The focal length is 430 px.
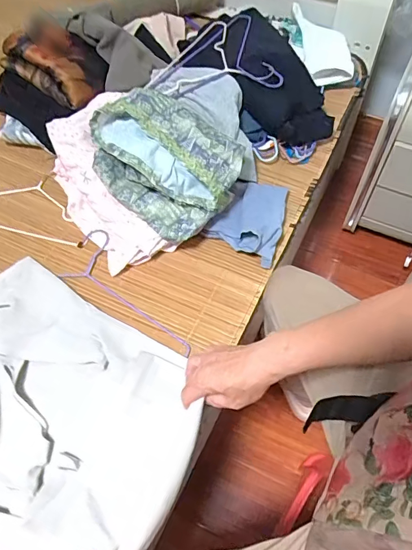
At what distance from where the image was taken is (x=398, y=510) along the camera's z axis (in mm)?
261

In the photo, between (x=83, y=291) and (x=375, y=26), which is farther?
(x=375, y=26)

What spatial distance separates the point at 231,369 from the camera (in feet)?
1.608

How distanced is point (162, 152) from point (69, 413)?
0.403m

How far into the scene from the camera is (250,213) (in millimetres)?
732

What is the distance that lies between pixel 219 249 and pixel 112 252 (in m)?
0.182

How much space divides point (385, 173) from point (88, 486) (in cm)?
88.2

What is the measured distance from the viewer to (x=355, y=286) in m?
1.194

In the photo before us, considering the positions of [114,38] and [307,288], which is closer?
[307,288]

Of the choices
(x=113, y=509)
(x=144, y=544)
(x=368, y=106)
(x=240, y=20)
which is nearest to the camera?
(x=144, y=544)

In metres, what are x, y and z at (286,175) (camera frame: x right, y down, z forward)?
(0.155, -0.189, 0.827)

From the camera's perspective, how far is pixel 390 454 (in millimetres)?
294

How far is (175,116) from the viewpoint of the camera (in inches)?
27.28

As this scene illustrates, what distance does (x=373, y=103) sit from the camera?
4.393 feet

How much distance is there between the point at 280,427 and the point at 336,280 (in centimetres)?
44.8

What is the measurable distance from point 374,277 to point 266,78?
2.052 feet

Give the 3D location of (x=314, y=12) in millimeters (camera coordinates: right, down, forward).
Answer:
(261, -633, 1047)

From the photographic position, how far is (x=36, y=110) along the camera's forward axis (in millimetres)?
871

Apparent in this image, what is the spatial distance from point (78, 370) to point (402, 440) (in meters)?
0.468

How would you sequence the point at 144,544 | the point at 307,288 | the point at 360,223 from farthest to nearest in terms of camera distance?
the point at 360,223 → the point at 307,288 → the point at 144,544

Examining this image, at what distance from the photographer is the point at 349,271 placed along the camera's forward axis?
1201 millimetres

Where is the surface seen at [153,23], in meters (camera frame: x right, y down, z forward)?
(-0.121, -0.583, 1.005)
